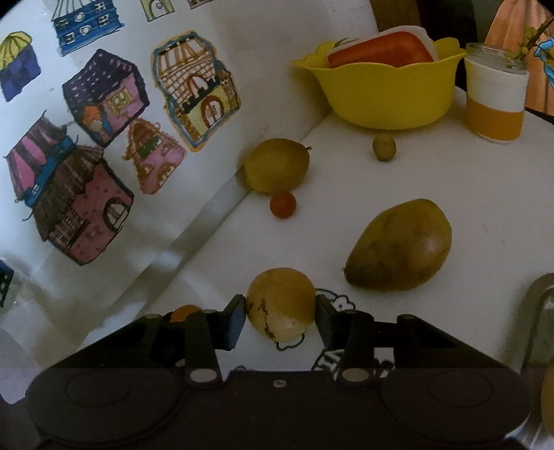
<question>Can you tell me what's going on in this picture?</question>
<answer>A black gripper is closed around a round fruit over a white surface with other fruits scattered about, next to colourful drawings of little houses and a yellow bowl.</answer>
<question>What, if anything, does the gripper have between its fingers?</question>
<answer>A round, yellowish-orange fruit</answer>
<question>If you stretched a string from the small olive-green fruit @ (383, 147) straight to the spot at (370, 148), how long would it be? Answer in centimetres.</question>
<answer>3.5</answer>
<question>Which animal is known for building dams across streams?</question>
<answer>The beaver</answer>
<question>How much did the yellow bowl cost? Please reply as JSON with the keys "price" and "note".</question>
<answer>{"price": null, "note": "The photo doesn't show what the bowl cost, so I can't tell."}</answer>
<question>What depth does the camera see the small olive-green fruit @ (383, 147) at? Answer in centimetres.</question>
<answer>23.4</answer>
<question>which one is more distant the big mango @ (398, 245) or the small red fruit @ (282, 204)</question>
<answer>small red fruit</answer>
